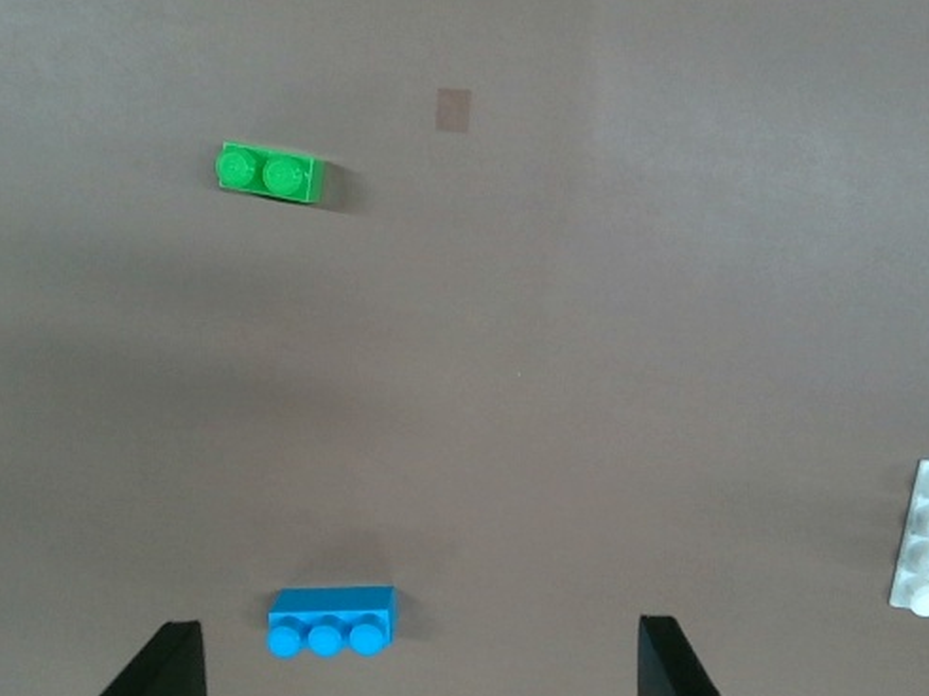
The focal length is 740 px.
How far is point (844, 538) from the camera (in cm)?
59.3
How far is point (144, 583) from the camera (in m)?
0.609
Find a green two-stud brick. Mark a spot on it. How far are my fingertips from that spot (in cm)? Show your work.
Where the fingertips would meet: at (425, 631), depth: about 16.4 cm
Green two-stud brick: at (248, 167), depth: about 49.1 cm
Ahead = object depth - fingertip depth = 49.1 - 16.4 = 32.7 cm
Right of the fingertips: about -13.9 cm
Down from the fingertips: about -18.8 cm
Distance = sqrt(ahead^2 + right^2 + down^2) = sqrt(32.7^2 + (-13.9)^2 + (-18.8)^2) = 40.2 cm
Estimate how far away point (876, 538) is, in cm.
59.2
